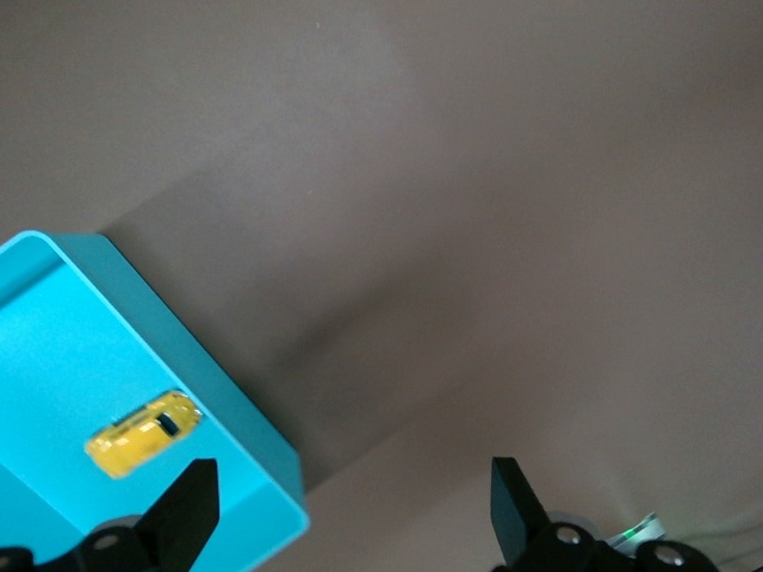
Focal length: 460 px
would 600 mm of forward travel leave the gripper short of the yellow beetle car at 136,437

no

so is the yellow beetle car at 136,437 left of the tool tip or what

yes

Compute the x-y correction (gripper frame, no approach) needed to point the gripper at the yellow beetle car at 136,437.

left: 224 mm, down: 99 mm

